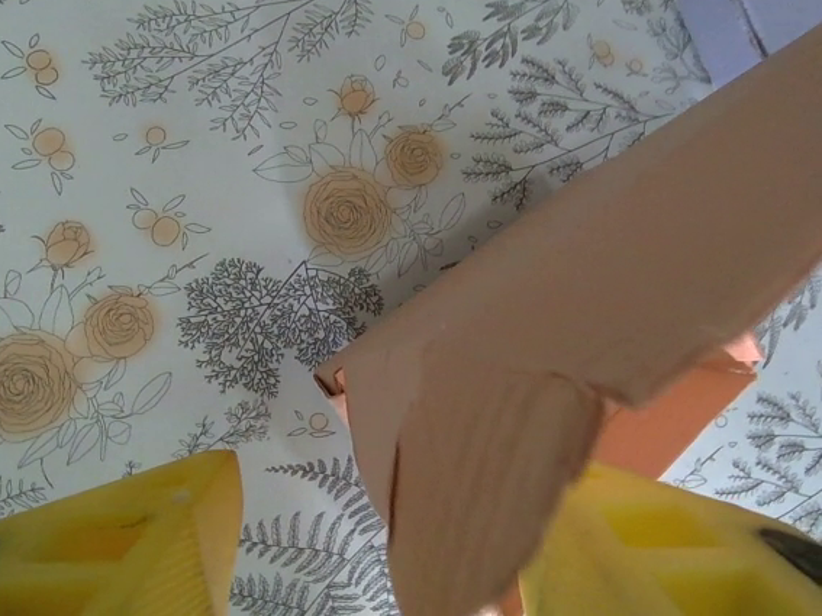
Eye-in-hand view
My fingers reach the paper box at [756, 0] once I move 18.7 centimeters right, 7.1 centimeters up and 23.1 centimeters forward.
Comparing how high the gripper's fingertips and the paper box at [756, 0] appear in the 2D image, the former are lower.
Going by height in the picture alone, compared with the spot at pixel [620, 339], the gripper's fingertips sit lower.
